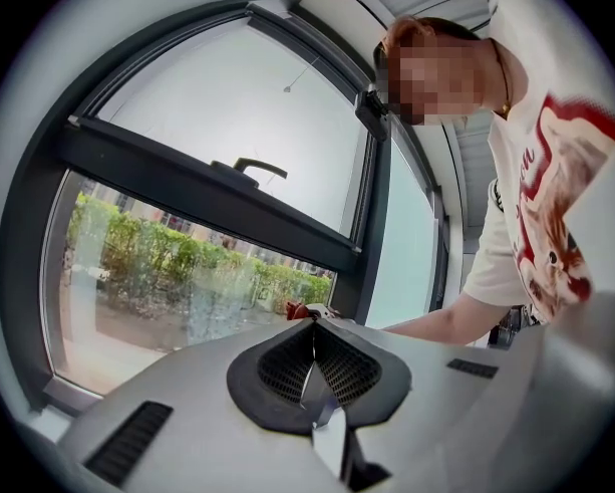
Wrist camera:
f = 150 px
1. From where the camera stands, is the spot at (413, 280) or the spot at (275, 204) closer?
The spot at (275, 204).
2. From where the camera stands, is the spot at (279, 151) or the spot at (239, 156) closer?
The spot at (239, 156).
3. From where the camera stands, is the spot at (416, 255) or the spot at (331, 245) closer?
The spot at (331, 245).
